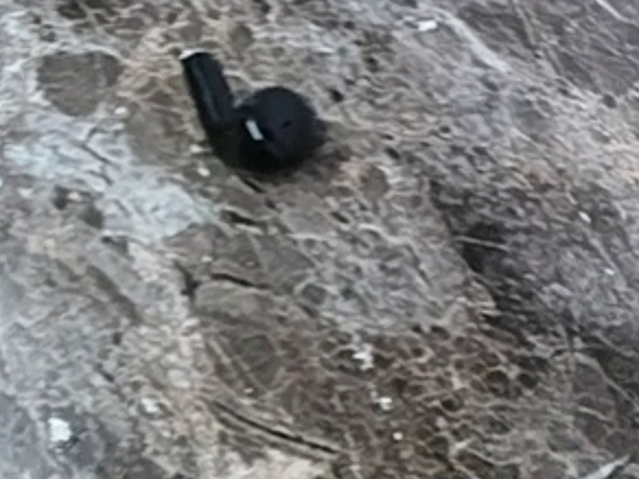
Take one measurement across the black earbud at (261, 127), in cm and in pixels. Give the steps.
Physical size: about 2.6 cm
Edge pixels: (191, 97), (314, 150)
Size in the image = sqrt((314 - 191)^2 + (150 - 97)^2) = 134 px
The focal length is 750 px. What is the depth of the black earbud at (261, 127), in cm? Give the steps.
Depth = focal length * physical size / size in the image = 750 * 2.6 / 134 = 14.6 cm
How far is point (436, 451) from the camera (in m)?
0.116
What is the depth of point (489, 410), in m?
0.118
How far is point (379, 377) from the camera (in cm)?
12.1
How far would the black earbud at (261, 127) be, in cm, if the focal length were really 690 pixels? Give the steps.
Depth = focal length * physical size / size in the image = 690 * 2.6 / 134 = 13.4 cm
